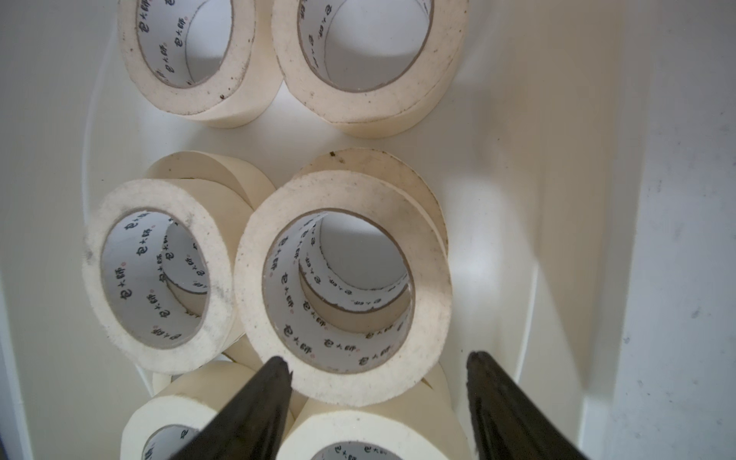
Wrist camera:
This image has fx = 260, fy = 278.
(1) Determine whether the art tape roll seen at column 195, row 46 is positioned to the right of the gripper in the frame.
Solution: no
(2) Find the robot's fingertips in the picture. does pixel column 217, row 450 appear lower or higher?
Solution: lower
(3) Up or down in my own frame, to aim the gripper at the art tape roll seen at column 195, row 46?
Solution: up
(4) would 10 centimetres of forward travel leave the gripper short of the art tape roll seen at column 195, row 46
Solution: yes
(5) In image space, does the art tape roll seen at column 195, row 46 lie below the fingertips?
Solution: no
